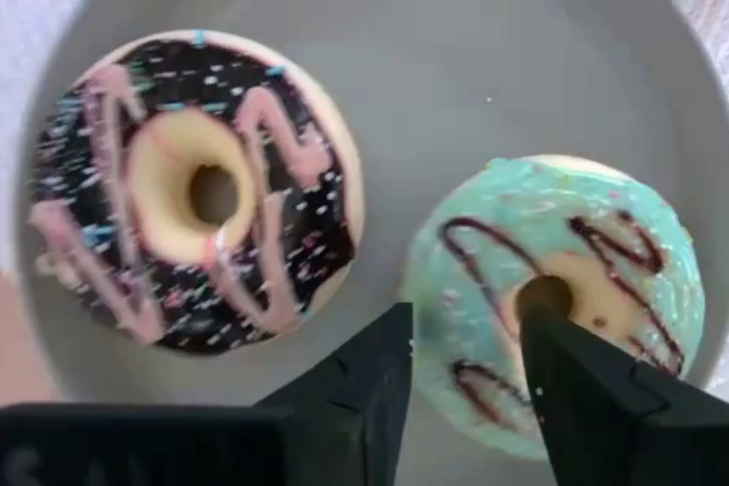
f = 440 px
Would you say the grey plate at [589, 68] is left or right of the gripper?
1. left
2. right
2
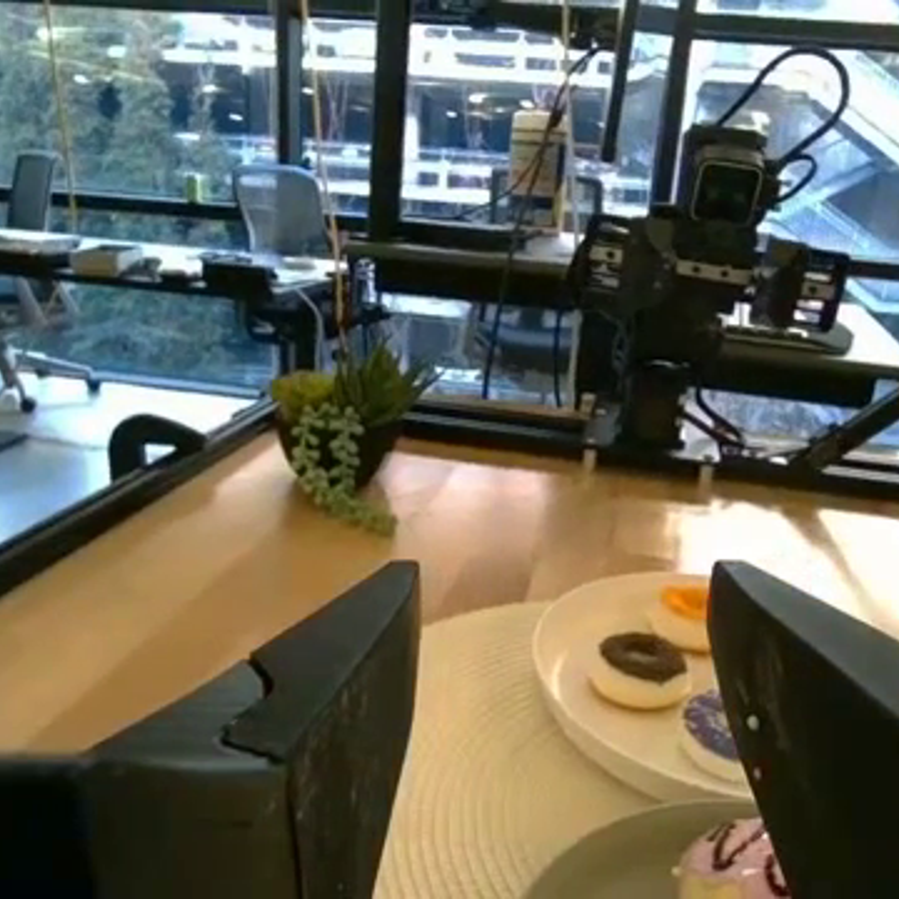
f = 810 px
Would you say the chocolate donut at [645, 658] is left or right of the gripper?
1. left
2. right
2
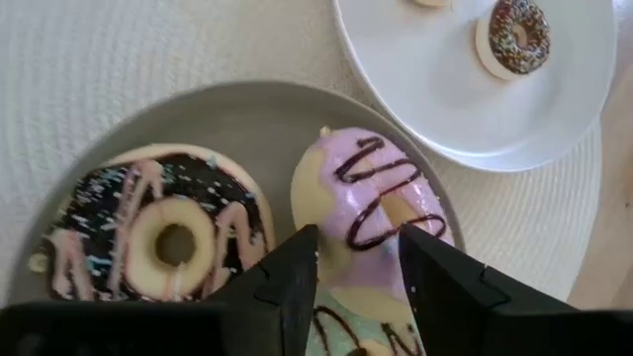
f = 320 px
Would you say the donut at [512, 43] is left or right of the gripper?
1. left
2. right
2
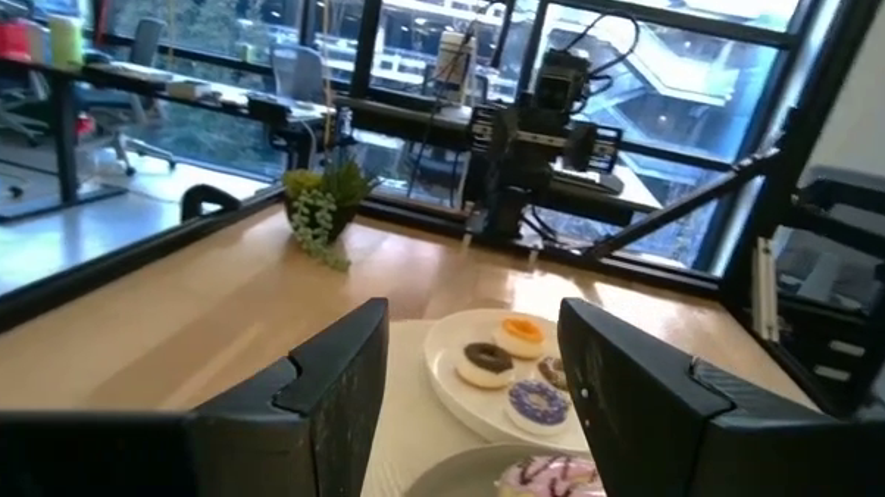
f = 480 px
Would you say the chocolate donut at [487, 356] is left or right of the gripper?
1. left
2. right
2
